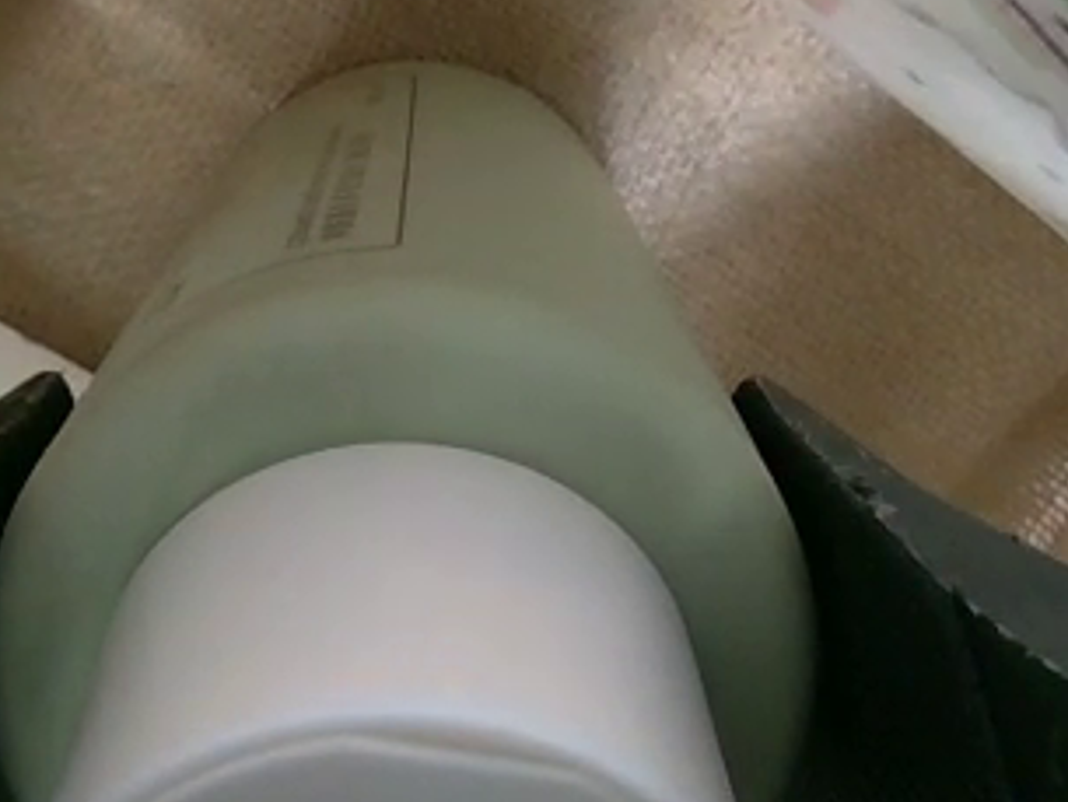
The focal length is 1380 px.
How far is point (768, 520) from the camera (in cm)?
11.3
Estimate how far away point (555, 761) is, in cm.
8.3
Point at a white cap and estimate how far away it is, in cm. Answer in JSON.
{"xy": [393, 789], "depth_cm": 8.3}
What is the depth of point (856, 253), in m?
0.229
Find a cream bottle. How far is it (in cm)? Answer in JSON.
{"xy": [404, 600], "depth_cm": 9.3}
